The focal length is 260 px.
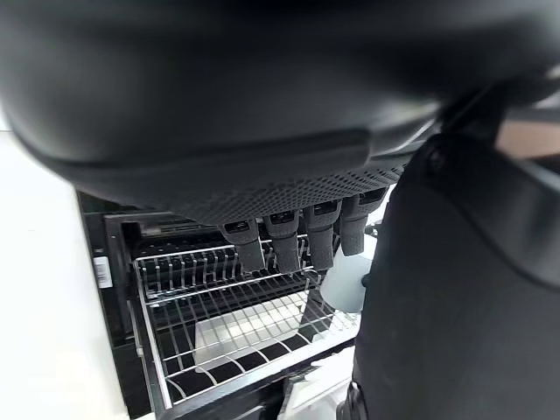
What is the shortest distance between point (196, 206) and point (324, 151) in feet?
0.124

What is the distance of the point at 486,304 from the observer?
5.6 cm

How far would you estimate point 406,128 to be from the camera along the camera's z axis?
62 millimetres

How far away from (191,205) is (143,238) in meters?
0.531

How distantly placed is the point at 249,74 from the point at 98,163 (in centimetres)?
3.7

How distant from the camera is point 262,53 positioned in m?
0.047

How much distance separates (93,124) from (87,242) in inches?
20.36

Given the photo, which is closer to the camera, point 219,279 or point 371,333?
point 371,333

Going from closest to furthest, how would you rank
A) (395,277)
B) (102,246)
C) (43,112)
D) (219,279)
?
(43,112) → (395,277) → (102,246) → (219,279)

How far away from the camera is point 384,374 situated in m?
0.077

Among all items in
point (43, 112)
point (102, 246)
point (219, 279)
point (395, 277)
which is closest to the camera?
point (43, 112)

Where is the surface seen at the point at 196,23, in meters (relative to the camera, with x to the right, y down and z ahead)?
(-0.015, -0.030, 0.041)

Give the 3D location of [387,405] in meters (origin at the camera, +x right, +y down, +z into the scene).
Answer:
(0.028, 0.054, 0.077)

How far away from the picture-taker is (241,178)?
65 mm

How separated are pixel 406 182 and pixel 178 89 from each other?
0.054m

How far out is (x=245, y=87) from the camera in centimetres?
5.0

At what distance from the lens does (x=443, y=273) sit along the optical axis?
0.200 feet

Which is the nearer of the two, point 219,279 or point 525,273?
point 525,273

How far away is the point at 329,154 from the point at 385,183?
0.034 metres

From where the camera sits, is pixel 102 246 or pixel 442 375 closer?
pixel 442 375

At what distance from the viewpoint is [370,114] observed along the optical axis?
2.29 inches

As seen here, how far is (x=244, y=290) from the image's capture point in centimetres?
64.5

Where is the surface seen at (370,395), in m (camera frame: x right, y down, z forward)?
(0.024, 0.055, 0.083)
